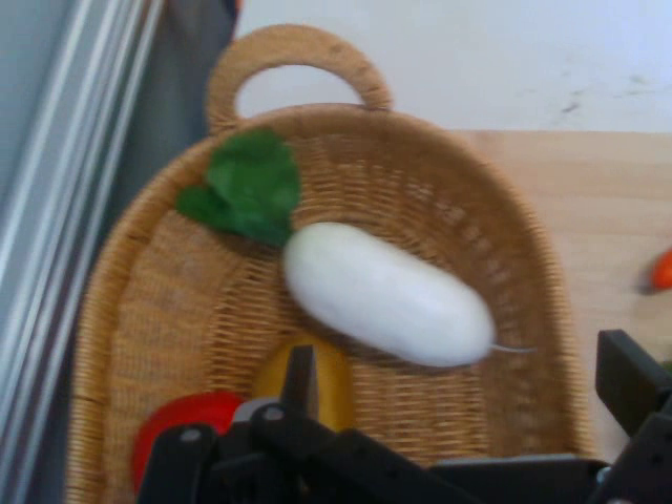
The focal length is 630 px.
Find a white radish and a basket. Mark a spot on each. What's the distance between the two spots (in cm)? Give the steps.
White radish: at (364, 288), depth ~ 34.7 cm
Basket: at (187, 309), depth ~ 41.2 cm
Offset across the image ~ 11.3 cm
Depth offset = 41.2 - 34.7 = 6.5 cm
Total distance = sqrt(offset across the image**2 + depth offset**2) = sqrt(11.3**2 + 6.5**2) = 13.0 cm
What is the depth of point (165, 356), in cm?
39.7
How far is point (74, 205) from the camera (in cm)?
57.5
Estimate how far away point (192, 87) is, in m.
0.725
